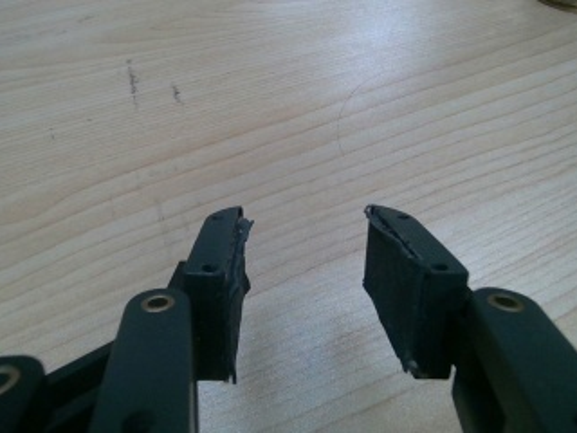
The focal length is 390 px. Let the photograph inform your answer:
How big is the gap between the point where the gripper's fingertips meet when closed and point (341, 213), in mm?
48

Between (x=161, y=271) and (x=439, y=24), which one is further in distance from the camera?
(x=439, y=24)

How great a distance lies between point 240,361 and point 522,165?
139 millimetres

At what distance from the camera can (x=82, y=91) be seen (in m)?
0.198

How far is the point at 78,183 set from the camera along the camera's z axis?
16.6 cm

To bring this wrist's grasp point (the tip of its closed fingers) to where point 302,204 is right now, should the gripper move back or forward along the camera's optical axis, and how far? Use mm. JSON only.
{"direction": "forward", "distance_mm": 46}

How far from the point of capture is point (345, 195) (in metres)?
0.161

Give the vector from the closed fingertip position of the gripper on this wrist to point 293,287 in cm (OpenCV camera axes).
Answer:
(-0.2, 1.9, 2.8)

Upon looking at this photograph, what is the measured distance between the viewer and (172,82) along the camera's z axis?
0.657ft

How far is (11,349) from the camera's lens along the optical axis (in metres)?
0.129

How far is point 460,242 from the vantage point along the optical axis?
5.89 inches

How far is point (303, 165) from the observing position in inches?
6.68

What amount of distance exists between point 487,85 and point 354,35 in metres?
0.074

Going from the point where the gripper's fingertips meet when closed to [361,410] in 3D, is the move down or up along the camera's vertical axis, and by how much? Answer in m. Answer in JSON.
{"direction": "down", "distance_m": 0.052}

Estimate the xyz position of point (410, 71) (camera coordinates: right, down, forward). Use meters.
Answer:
(0.061, -0.074, 0.201)

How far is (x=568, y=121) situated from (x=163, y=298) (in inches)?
7.59

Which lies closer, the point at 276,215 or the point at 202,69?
the point at 276,215

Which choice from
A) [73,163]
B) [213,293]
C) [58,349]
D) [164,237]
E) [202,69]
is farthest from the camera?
[202,69]

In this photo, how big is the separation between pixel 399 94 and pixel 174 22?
139 millimetres

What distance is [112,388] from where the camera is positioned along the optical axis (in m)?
0.052

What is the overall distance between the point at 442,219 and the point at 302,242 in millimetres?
55

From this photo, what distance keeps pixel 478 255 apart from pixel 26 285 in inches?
6.66

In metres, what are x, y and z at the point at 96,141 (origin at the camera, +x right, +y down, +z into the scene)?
(-0.091, -0.035, 0.179)

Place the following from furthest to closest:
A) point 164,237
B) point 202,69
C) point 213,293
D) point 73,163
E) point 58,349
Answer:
1. point 202,69
2. point 73,163
3. point 164,237
4. point 58,349
5. point 213,293

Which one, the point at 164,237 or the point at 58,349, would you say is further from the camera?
the point at 164,237

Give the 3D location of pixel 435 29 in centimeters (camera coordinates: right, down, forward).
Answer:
(8.0, -10.3, 21.8)

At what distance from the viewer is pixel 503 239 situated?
0.493 ft
